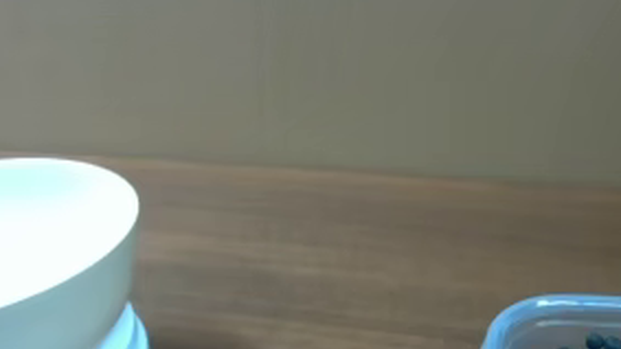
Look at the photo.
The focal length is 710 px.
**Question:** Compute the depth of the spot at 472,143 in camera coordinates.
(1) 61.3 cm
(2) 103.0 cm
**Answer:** 1

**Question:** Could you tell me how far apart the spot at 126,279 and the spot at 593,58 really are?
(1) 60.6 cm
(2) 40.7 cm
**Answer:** 2

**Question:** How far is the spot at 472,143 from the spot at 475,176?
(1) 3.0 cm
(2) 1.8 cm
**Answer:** 1

